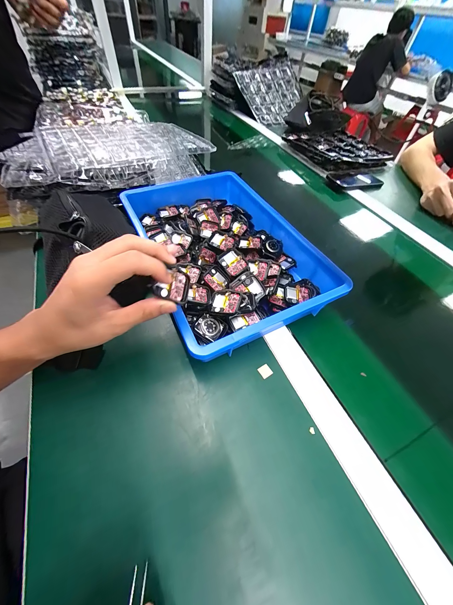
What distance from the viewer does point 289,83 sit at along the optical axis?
38.35 inches

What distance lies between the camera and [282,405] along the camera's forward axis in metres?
0.272

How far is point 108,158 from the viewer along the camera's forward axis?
38.8cm

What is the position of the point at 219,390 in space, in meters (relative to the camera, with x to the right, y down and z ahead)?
(-0.009, 0.112, 0.281)

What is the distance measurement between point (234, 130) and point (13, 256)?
1.405 metres

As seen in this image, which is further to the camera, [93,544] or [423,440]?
[423,440]

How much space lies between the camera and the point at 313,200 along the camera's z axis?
1711mm

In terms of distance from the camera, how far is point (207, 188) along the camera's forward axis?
19.41 inches

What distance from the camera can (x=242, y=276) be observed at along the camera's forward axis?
0.332 m

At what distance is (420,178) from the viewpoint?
25.87 inches

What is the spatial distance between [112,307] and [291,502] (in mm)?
259

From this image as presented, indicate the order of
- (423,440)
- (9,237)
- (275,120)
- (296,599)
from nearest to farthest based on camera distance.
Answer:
(296,599) < (423,440) < (275,120) < (9,237)

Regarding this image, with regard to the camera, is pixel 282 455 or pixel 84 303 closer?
pixel 84 303

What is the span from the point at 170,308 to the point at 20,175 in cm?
42.5

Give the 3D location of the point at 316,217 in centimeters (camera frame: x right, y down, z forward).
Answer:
(71.9, -67.6, 177.9)

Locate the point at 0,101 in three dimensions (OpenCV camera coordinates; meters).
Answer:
(-0.745, -0.660, 0.726)

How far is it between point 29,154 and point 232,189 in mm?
386

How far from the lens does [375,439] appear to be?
0.265 m

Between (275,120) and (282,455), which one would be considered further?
(275,120)

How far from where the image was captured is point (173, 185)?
1.517ft

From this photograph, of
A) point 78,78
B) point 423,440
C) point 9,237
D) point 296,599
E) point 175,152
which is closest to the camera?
point 296,599

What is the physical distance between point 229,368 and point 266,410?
0.224 ft

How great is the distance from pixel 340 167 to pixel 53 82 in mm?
1317
